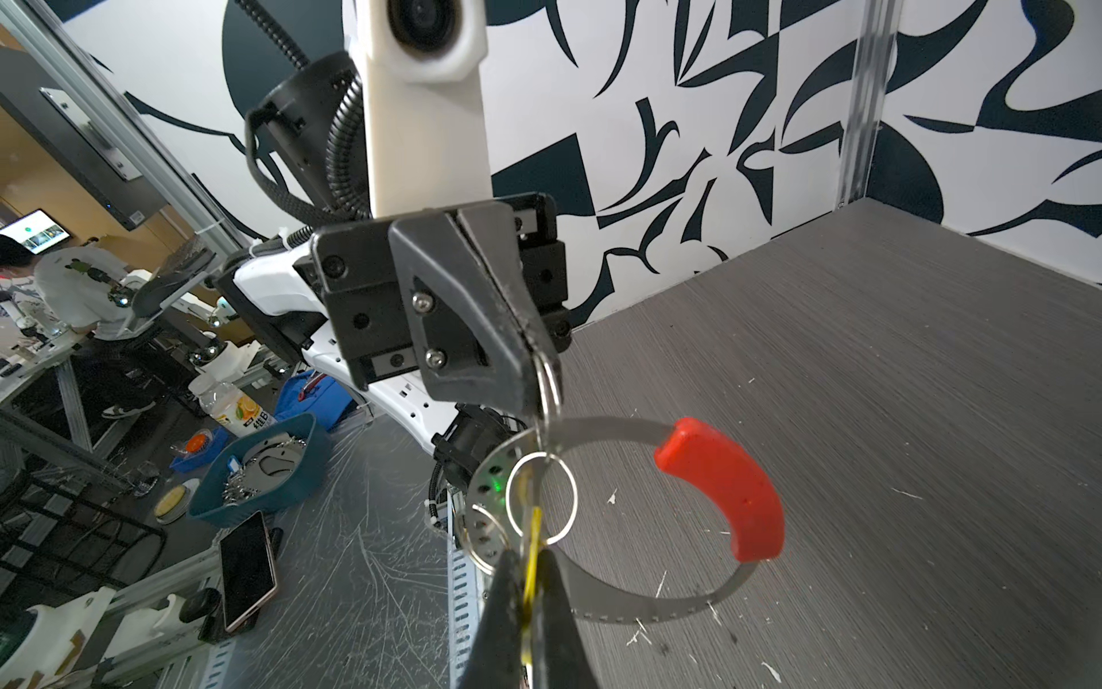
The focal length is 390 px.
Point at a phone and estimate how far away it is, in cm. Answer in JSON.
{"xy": [250, 584], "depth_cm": 56.9}
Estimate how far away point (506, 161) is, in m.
0.61
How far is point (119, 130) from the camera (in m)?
0.48
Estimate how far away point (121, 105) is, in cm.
48.5
